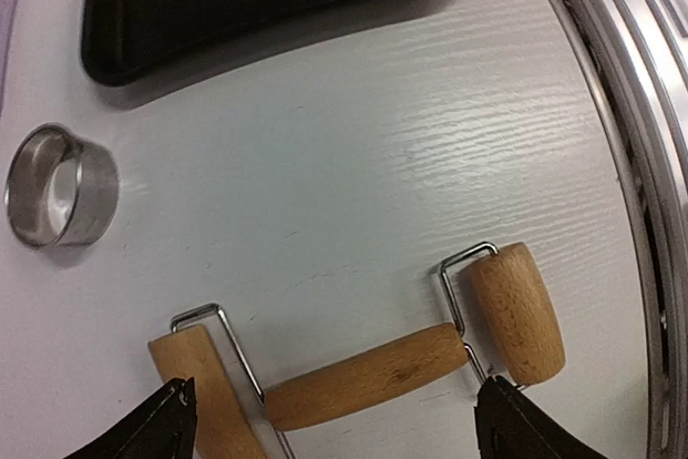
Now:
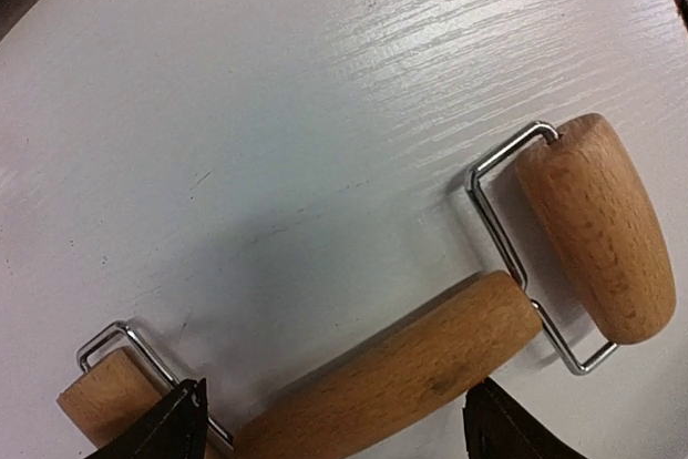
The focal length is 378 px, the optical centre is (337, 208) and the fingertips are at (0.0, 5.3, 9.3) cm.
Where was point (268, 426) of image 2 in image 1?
[294, 386]
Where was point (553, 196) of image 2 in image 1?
[483, 283]
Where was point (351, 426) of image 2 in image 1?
[345, 391]
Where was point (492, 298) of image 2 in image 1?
[440, 333]
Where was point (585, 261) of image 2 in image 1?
[498, 322]
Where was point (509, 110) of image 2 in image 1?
[476, 233]
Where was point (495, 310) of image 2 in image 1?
[440, 340]
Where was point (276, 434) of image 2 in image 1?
[295, 391]
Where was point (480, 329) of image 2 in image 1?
[429, 348]
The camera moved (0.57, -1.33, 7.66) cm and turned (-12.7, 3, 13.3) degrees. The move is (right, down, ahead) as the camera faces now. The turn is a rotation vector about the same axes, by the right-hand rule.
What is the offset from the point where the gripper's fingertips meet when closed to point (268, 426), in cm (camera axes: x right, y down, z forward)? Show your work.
Same point in image 1: (294, 386)
Lens distortion: large, but it has little effect on this depth
Without the rotation = (294, 386) rotated by (12.7, -3, -13.3) degrees = (308, 300)
Parallax in y = 300 - 426 = -126 px
Pixels from centre = 300 - 208 = 92 px
Depth = (focal length * move down - pixels from centre * move ahead) / parallax = (378 * (-1.33) - 92 * 7.66) / (-126) = (-502.74 - 704.72) / (-126) = -1207.46 / (-126) = 9.6 cm
Right of the camera ~ -2.0 cm
Down from the camera ~ 6.3 cm
From the fingertips = (right, down, depth) - fingertips = (-2.0, 6.3, 9.6) - (0.0, 5.3, 9.3) = (-2.0, 1.0, 0.3) cm
Between the fingers? maybe
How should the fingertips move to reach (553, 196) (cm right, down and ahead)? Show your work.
Same point in image 1: (483, 283)
Lens distortion: large, but it has little effect on this depth
Without the rotation = (483, 283) rotated by (12.7, -3, -13.3) degrees = (463, 166)
Parallax in x = 463 - 553 = -90 px
Pixels from centre = 463 - 337 = 126 px
Depth = (focal length * move right - pixels from centre * move ahead) / parallax = (378 * 0.57 - 126 * 7.66) / (-90) = (215.46 - 965.16) / (-90) = -749.7 / (-90) = 8.3 cm
Right of the camera ~ 5.4 cm
Down from the camera ~ -0.3 cm
From the fingertips = (right, down, depth) - fingertips = (5.4, -0.3, 8.3) - (0.0, 5.3, 9.3) = (5.4, -5.6, -1.0) cm
Between the fingers? no
